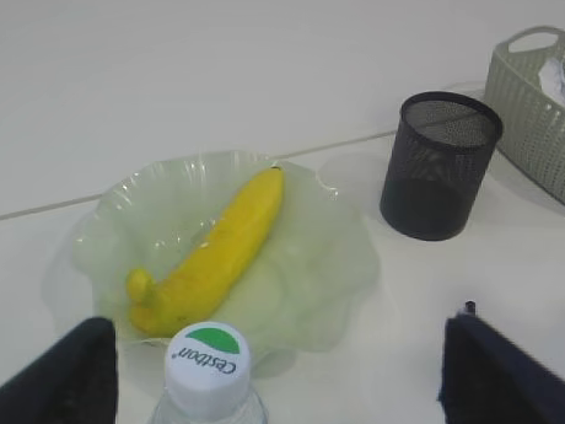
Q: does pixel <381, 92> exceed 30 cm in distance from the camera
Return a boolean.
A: true
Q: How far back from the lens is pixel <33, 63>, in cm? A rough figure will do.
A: 69 cm
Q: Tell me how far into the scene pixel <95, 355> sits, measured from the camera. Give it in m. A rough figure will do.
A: 0.10 m
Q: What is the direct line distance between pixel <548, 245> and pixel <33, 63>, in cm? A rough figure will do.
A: 58 cm
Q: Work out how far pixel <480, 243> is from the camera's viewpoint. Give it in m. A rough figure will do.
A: 0.53 m
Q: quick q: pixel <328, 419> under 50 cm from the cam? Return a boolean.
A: true
